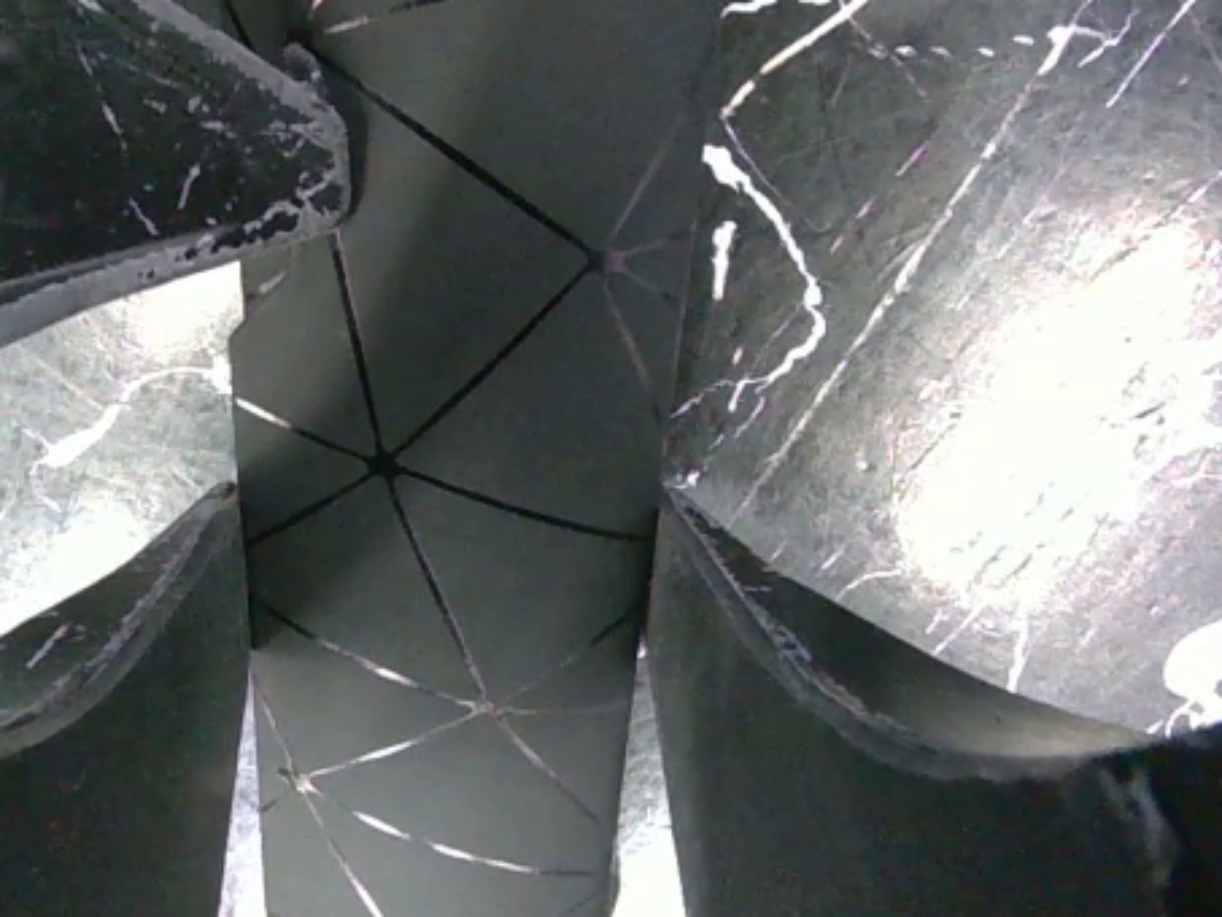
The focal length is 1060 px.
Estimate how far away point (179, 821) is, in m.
0.100
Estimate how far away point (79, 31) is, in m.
0.086
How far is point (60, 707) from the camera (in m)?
0.076
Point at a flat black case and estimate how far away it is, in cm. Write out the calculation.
Pixel: (454, 389)
Opposite edges: (236, 420), (662, 420)
Size in the image = 662 - 236 = 426 px
True size: about 5.2 cm
Depth = focal length * true size / size in the image = 1060 * 5.2 / 426 = 12.9 cm
